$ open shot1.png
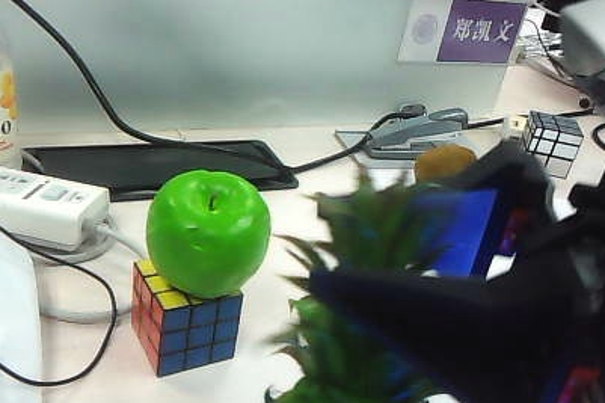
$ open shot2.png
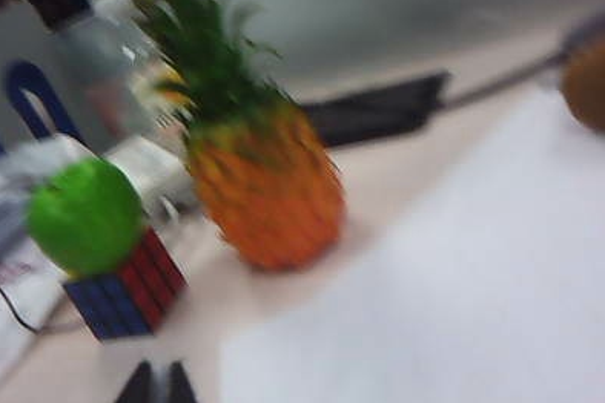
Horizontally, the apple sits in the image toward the left.
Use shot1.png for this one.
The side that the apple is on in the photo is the left.
